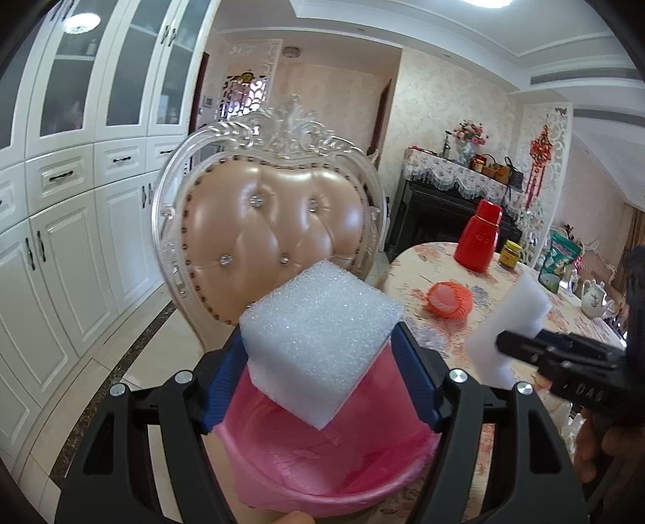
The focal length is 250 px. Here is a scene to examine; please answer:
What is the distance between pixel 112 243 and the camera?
0.93 m

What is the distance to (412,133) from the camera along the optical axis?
2393 mm

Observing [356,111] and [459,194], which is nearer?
[459,194]

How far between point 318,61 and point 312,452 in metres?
4.42

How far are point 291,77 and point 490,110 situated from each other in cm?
307.3

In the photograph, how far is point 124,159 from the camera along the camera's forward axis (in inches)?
33.77

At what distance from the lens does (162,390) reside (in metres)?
0.06

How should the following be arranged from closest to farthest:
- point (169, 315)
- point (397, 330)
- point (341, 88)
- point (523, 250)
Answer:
point (397, 330), point (169, 315), point (523, 250), point (341, 88)

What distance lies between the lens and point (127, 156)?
871 millimetres

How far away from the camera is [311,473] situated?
276 mm

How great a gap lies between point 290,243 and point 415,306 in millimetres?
285

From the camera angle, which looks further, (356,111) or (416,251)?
(356,111)

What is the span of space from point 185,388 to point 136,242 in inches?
58.19

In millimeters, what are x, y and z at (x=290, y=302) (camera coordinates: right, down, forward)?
(-13, 16, 101)

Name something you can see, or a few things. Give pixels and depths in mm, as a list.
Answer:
- white foam block [319, 339]: 92 mm
- pink-lined bin [323, 472]: 284 mm

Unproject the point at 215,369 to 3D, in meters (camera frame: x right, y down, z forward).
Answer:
(-0.038, 0.037, 0.077)

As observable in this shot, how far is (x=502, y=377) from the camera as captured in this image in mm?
149

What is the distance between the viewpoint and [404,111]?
2.29 metres
